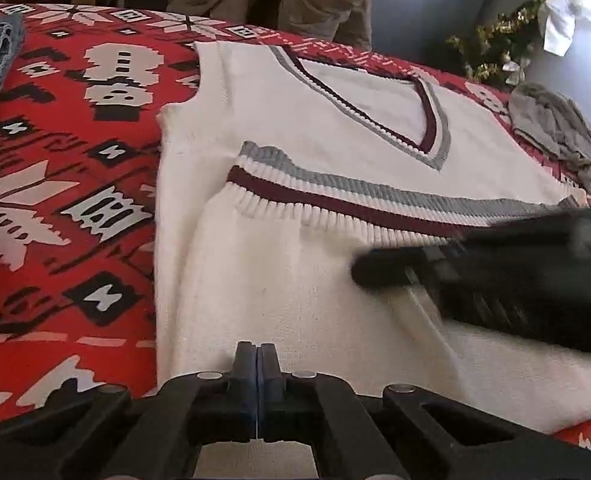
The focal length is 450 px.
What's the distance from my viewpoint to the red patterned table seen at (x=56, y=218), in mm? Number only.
195

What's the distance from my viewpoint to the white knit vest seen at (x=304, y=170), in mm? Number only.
275

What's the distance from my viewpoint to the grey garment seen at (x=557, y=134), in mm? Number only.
533

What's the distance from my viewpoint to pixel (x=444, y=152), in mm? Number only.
380

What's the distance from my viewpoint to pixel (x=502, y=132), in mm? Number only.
487

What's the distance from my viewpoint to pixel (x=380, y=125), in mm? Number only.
374

